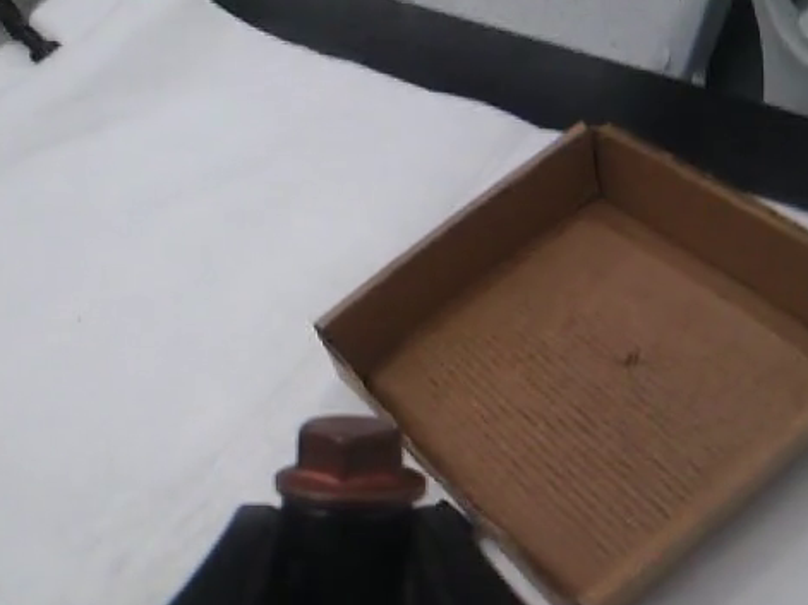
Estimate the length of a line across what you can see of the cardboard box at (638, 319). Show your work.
Real size ≈ 16.2 cm
Opposite edges: (447, 487), (767, 207)
Size in the image = √((767 - 447)² + (487 - 207)²) = 425 px
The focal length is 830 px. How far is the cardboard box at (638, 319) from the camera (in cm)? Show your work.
Depth = focal length · real size / size in the image = 830 · 16.2 / 425 = 31.6 cm
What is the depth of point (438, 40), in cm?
49.6
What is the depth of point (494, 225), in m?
0.366
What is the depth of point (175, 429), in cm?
38.1
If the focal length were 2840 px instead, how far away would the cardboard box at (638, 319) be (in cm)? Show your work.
Depth = focal length · real size / size in the image = 2840 · 16.2 / 425 = 108.3 cm
